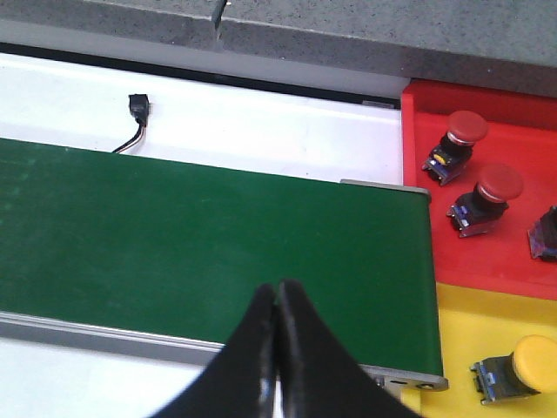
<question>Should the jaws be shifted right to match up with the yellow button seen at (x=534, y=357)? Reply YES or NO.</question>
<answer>YES</answer>
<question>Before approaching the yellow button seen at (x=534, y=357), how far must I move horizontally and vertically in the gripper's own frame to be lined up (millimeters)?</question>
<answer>right by 169 millimeters; down by 129 millimeters</answer>
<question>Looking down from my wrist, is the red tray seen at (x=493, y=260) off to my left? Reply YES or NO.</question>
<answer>NO</answer>
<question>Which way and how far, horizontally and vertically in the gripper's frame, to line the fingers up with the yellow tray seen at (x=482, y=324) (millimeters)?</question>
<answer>right by 174 millimeters; down by 162 millimeters</answer>
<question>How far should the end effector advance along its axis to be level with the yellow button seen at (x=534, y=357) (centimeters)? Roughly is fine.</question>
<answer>14 centimeters</answer>
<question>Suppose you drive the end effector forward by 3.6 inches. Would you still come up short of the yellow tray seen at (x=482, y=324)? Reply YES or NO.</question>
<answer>YES</answer>
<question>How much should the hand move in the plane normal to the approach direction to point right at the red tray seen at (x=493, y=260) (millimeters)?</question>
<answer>right by 202 millimeters; down by 128 millimeters</answer>
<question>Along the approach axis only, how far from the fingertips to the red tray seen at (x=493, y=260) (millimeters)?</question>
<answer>267 millimeters</answer>
